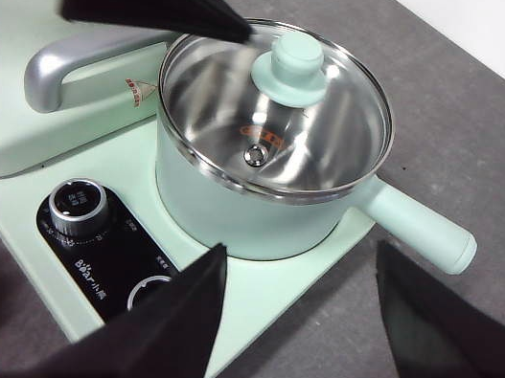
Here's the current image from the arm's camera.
[request] Which one is less deep in the scene, the mint-green knob or the lid near (228, 93)?
[reply] The mint-green knob.
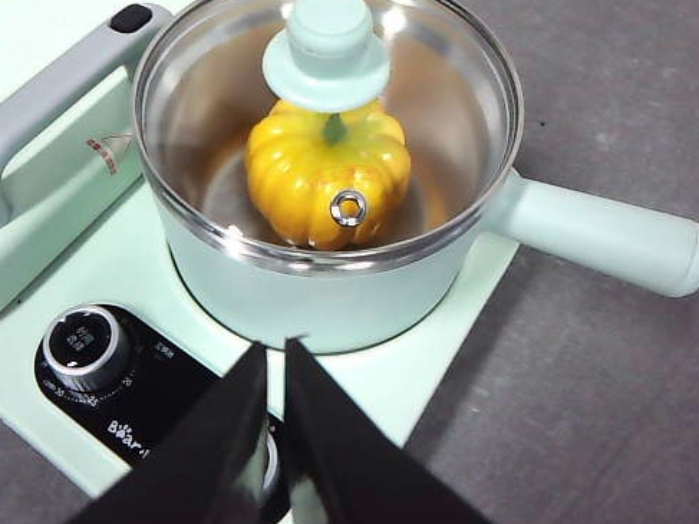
[request] Which one is less deep in the scene, the pumpkin or the mint-green knob?
[reply] The mint-green knob.
